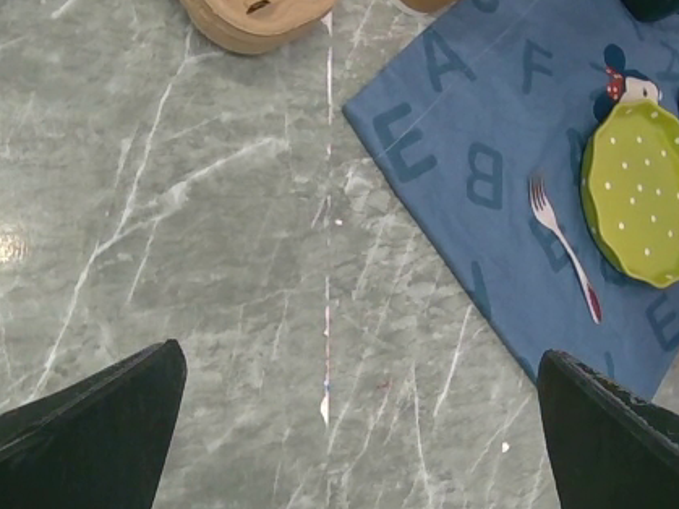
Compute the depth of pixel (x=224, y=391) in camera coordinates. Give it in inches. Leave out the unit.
17.1
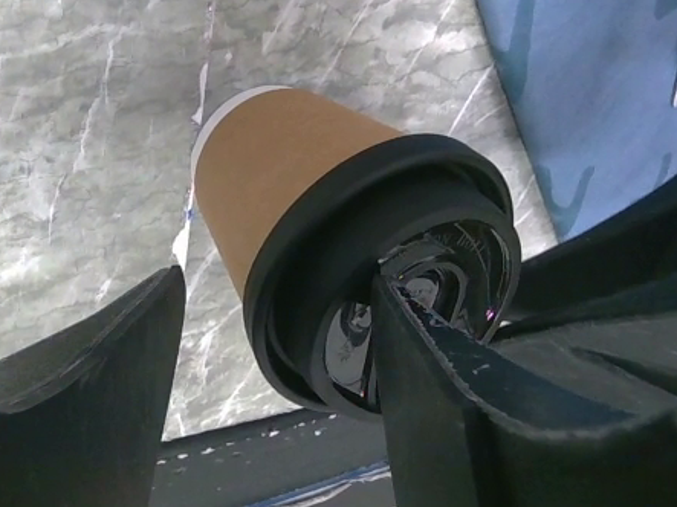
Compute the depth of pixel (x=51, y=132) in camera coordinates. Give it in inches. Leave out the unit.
7.5
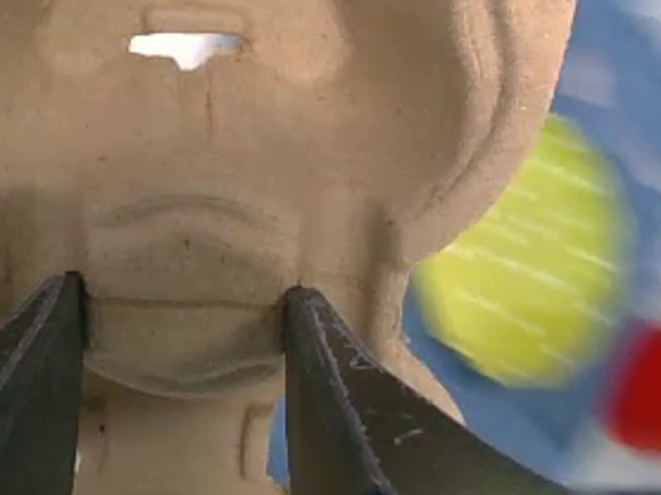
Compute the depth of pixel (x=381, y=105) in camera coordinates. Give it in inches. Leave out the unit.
6.1
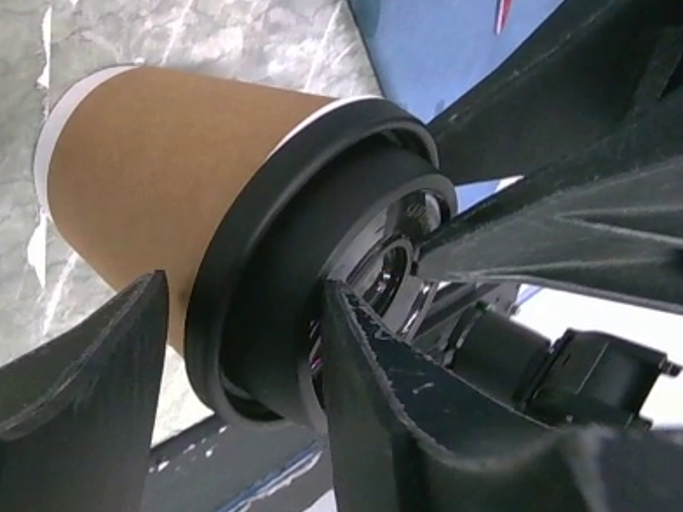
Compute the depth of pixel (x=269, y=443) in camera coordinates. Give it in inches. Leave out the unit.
15.2
